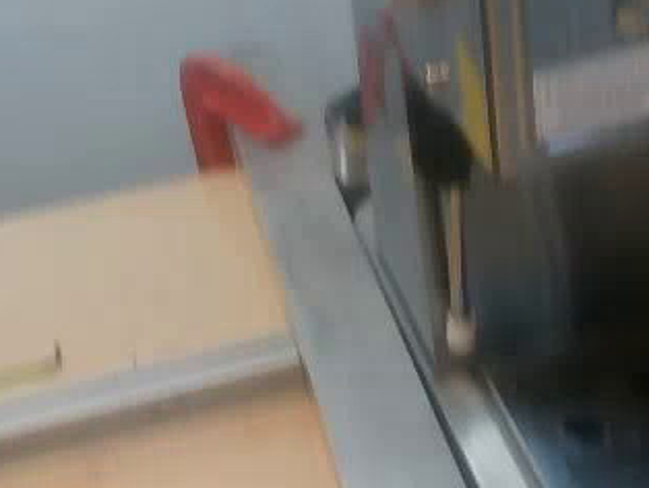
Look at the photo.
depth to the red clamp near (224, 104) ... 84 centimetres
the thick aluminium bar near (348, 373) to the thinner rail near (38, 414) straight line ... 17 centimetres
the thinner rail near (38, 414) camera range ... 65 centimetres
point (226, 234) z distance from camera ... 82 centimetres
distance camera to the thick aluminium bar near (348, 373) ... 60 centimetres
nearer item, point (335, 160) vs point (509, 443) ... point (509, 443)
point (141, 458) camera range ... 65 centimetres
